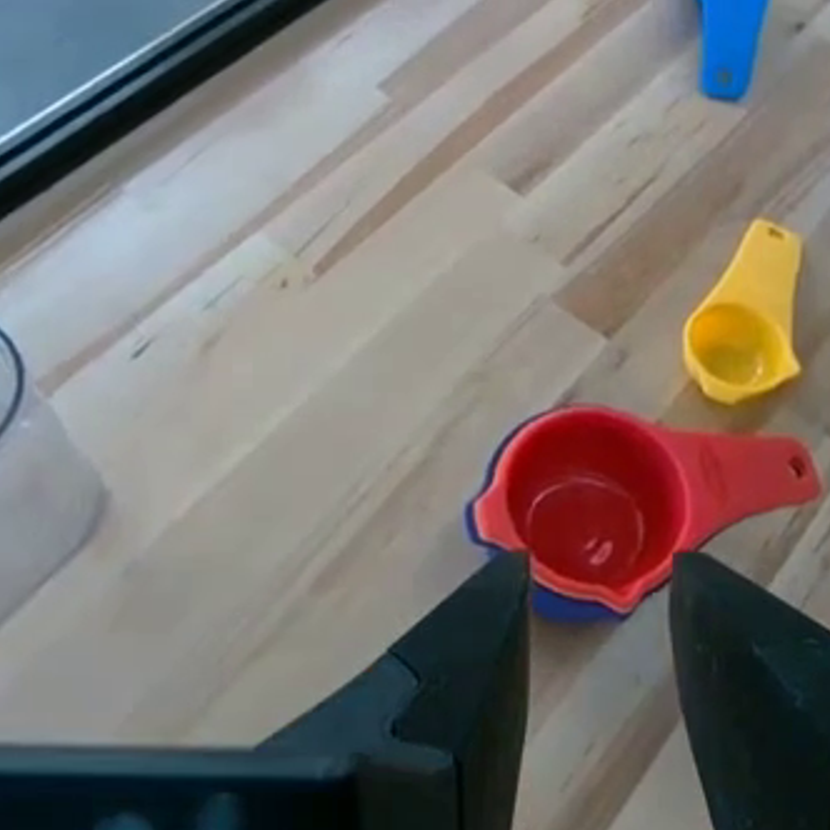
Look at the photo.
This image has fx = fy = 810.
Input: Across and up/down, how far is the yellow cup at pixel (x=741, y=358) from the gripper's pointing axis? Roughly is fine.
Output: Move the gripper 0.09 meters to the right and 0.04 meters down.
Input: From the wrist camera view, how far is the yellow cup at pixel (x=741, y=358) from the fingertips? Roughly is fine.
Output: It measures 0.32 meters.
